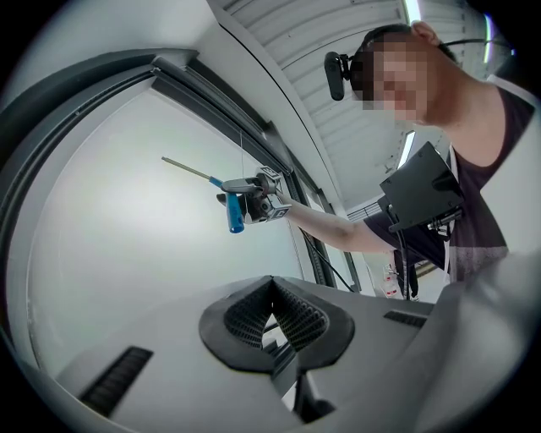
Operator: How far does the camera sit from the point at <330, 161>?
Robot: I'd estimate 209.8 cm.
Operator: In this picture, how far from the camera is the point at <311, 213>?
Robot: Depth: 33.9 cm.
Operator: Depth of the point at <262, 157> from the viewer?
Robot: Roughly 64.4 cm from the viewpoint.
Operator: Next: depth of the point at <236, 171> minus depth of the point at <176, 241>.
Robot: Close to 25.7 cm.
Operator: closest to cam between the point at <248, 126> and the point at <255, 111>?
Robot: It's the point at <248, 126>.
Operator: What's the as-the-crow-flies distance from the point at <236, 171> to the point at <248, 126>?
Robot: roughly 20.5 cm
